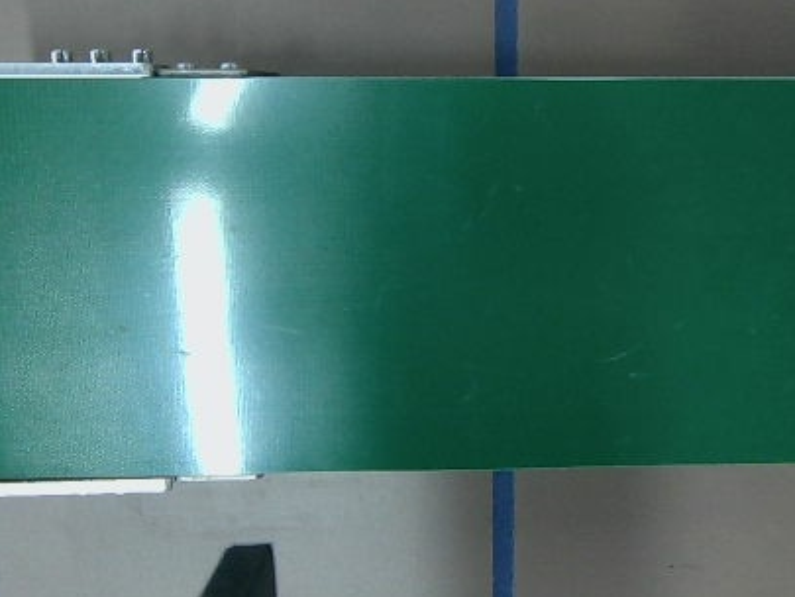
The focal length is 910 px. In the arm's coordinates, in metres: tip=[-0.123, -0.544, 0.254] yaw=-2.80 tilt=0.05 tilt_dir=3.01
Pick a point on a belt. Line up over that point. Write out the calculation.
Belt: at (529, 273)
Where the gripper would land: (485, 321)
Error right in the picture ≈ 0.017 m
Error up in the picture ≈ 0.017 m
Picture right, in the arm's axes = (cos(yaw), sin(yaw)) = (cos(-2.80), sin(-2.80)) = (-0.942, -0.335)
Picture up, in the arm's axes = (-sin(yaw), cos(yaw)) = (0.335, -0.942)
Move = error right × picture right + error up × picture up = 0.017 × (-0.942, -0.335) + 0.017 × (0.335, -0.942) = (-0.010, -0.022) m
Target = tip + move = (-0.123, -0.544) + (-0.010, -0.022) = (-0.133, -0.566) m
Length of the move = √((-0.010)² + (-0.022)²) = 0.024 m
Lined up before the move (within 0.02 m)? 0.024 ≥ 0.02, so no
